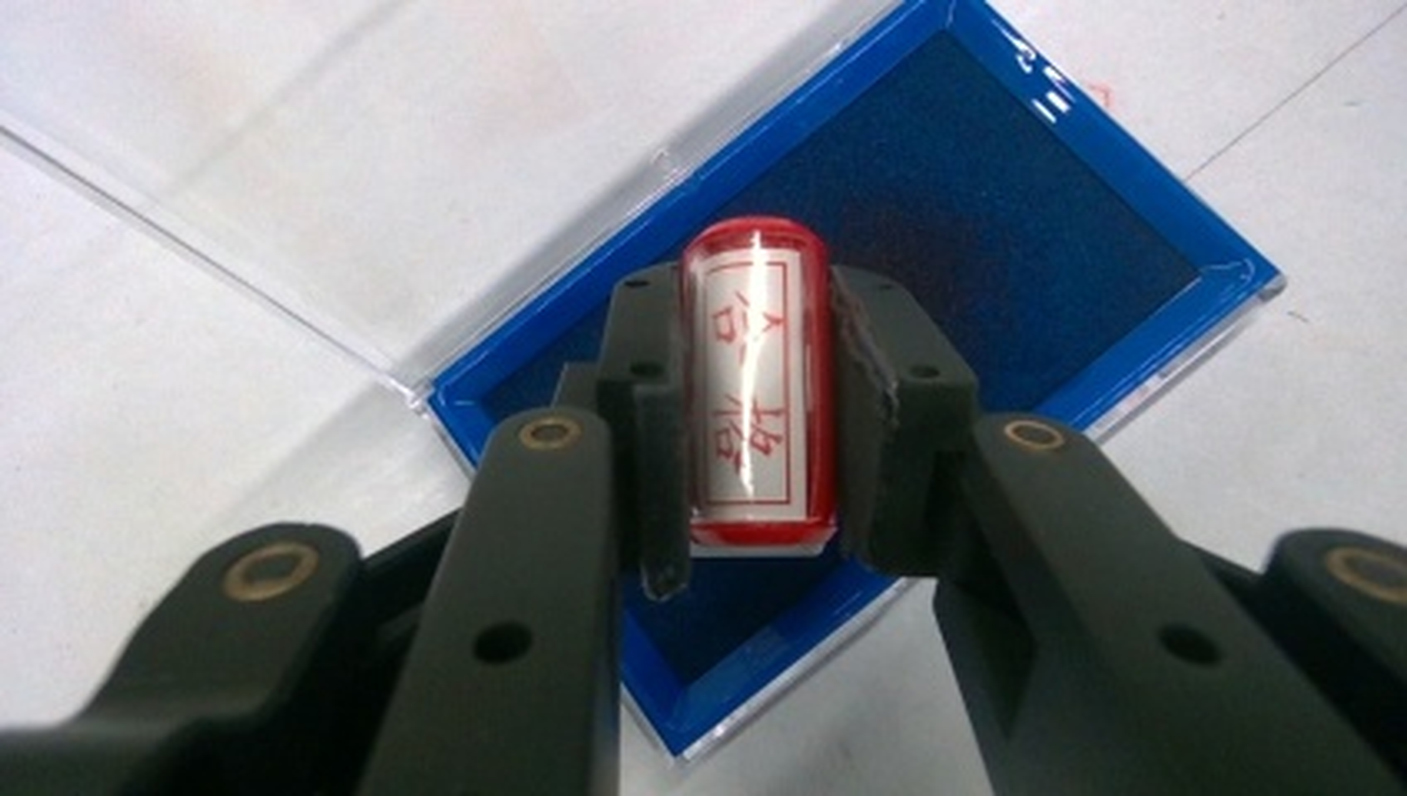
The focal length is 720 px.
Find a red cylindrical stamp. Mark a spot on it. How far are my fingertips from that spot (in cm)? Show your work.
Where the fingertips would meet: pixel (735, 367), depth ≈ 10.8 cm
Red cylindrical stamp: pixel (754, 273), depth ≈ 10.5 cm
Forward = object depth − fingertip depth = 10.5 − 10.8 = -0.3 cm
Right of the fingertips ≈ 0.3 cm
Down from the fingertips ≈ -1.4 cm
Straight-line distance = √(forward² + right² + down²) = √((-0.3)² + 0.3² + (-1.4)²) = 1.5 cm
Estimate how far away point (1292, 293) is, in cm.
13.5
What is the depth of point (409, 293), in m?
0.162
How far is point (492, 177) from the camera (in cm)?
16.4
